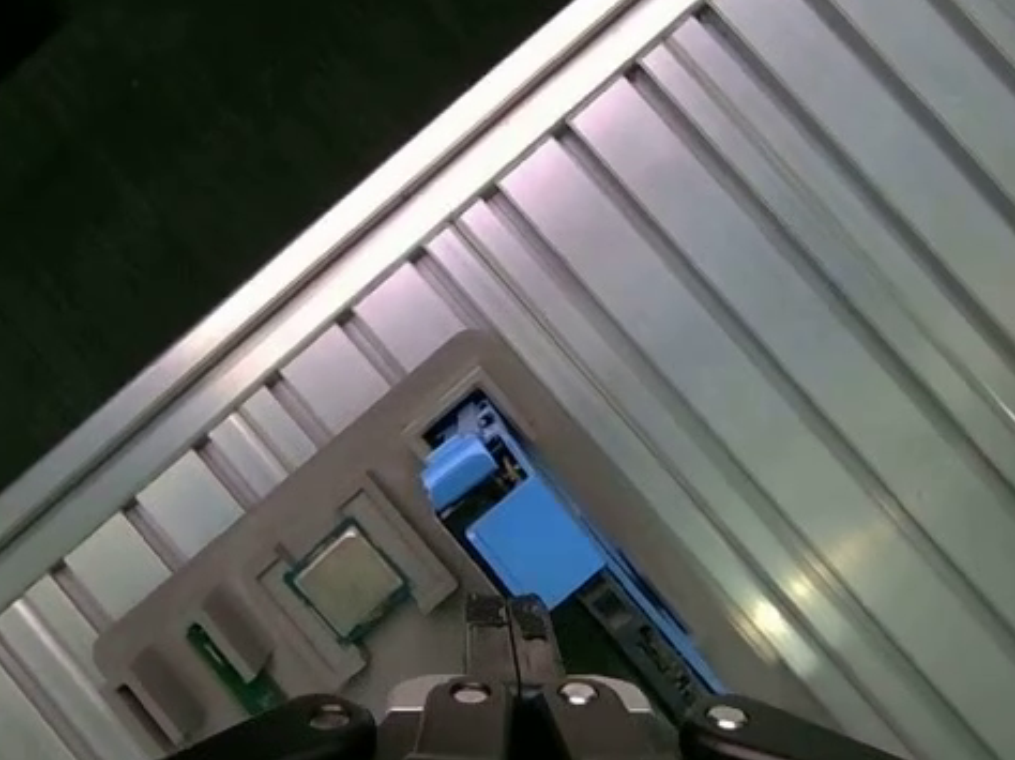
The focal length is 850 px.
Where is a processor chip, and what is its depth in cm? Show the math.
Location: (345, 579)
Edge pixels: (318, 549), (382, 618)
Apparent size = √((382 - 318)² + (618 - 549)²) = 94 px
Physical size ≈ 3.7 cm
Depth = focal length × physical size / apparent size = 850 × 3.7 / 94 = 33.5 cm
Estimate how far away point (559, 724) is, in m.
0.104
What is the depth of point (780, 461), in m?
0.347
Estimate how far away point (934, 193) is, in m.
0.352
